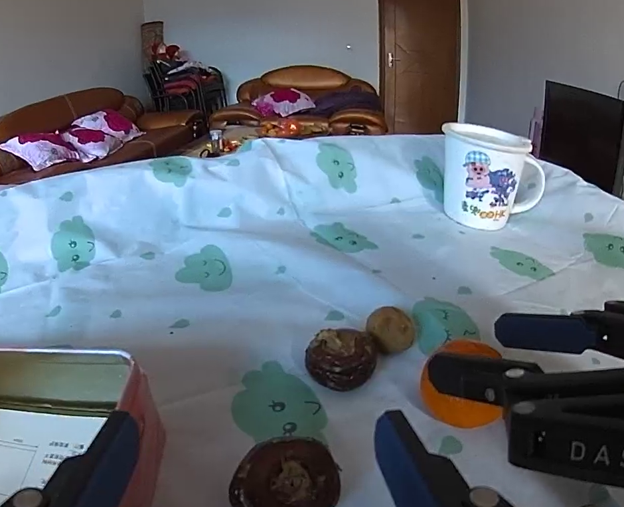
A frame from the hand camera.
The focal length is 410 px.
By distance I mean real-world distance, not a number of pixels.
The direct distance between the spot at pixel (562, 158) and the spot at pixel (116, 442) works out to 2139mm.
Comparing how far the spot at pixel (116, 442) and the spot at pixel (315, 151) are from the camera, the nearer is the spot at pixel (116, 442).
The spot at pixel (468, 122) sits 4079mm from the camera.
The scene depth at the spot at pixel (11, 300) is 269mm.
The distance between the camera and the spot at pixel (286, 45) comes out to 3985mm.
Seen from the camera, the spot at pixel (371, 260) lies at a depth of 325mm.
